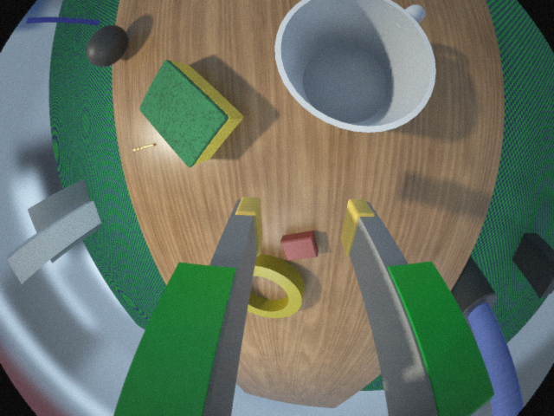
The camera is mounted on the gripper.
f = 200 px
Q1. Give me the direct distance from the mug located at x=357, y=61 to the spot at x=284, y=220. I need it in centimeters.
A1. 18.0 centimeters

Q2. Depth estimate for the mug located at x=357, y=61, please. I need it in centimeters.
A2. 13.0 centimeters

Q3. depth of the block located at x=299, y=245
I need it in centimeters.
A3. 21.1 centimeters

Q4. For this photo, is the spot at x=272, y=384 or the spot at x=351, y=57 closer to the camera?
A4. the spot at x=351, y=57

